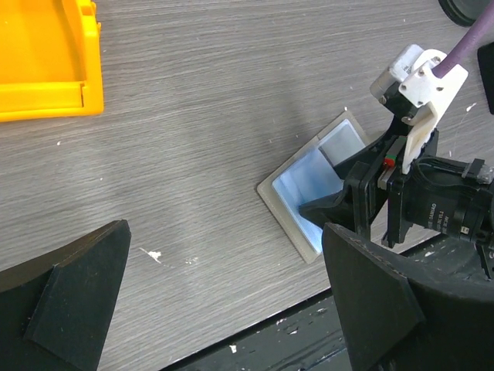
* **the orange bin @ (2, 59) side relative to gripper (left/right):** Left.
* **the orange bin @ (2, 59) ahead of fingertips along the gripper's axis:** 0.170 m.
